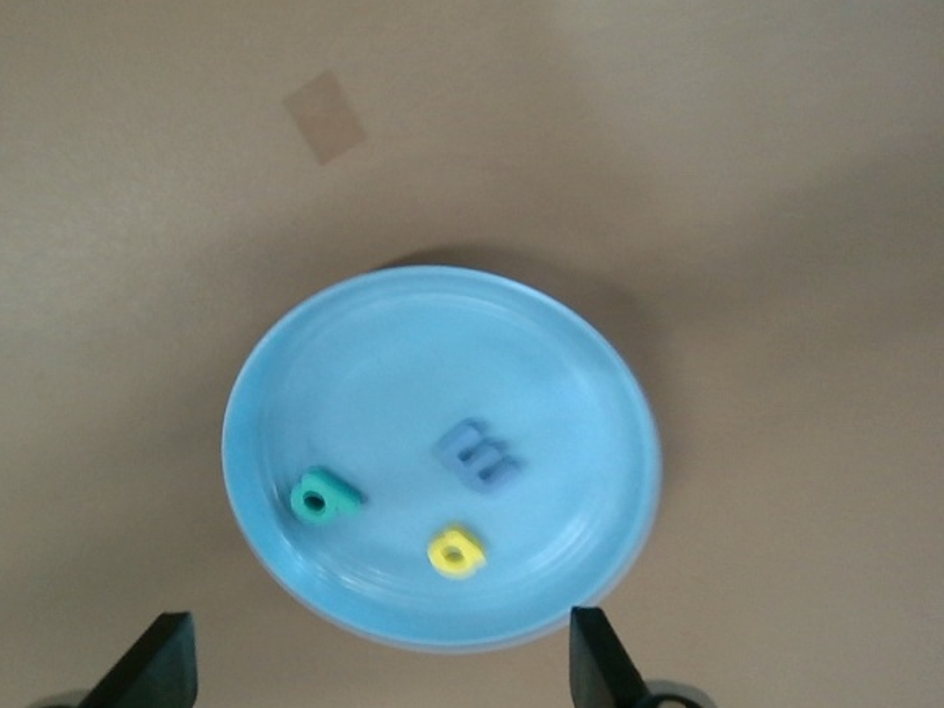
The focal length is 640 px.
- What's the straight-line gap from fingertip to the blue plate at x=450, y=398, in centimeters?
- 14 centimeters
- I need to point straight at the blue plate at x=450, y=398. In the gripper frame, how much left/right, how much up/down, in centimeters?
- right 2 centimeters, up 4 centimeters
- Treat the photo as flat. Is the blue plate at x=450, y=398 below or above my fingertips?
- above
